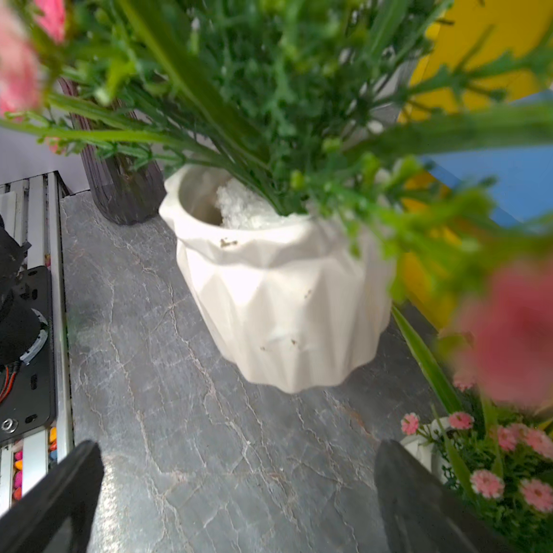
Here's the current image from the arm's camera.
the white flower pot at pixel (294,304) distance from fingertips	5cm
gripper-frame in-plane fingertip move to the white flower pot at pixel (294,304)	right by 2cm; up by 3cm
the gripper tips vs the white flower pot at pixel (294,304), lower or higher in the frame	lower
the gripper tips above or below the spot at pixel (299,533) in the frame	above
